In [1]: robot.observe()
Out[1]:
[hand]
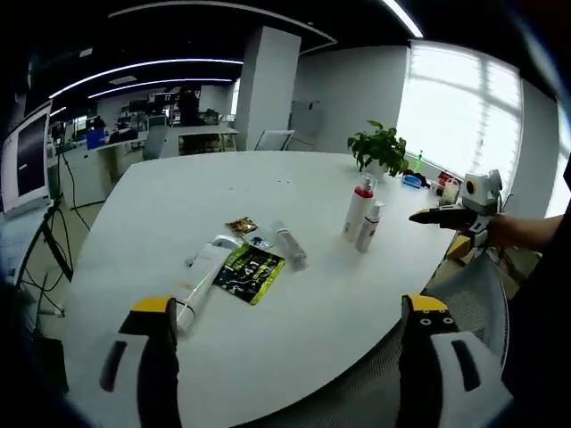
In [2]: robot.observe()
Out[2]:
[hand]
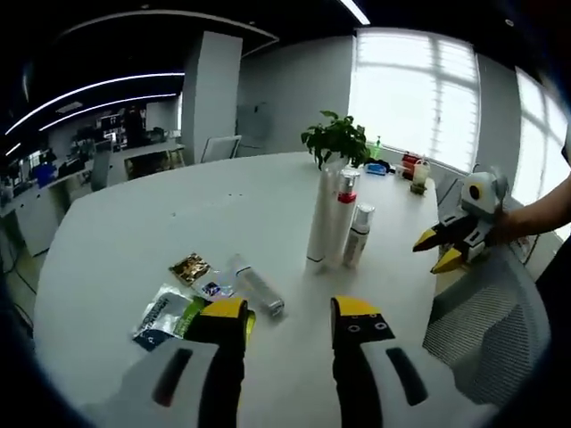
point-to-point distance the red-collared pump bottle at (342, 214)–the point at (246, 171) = 71.8cm
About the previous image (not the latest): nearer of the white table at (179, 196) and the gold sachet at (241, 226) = the gold sachet
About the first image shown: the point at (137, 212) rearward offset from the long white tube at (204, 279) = 14.5cm
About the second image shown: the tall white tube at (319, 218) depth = 26.4cm
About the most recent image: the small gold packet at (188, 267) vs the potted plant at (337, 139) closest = the small gold packet
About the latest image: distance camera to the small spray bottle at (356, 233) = 29.1cm
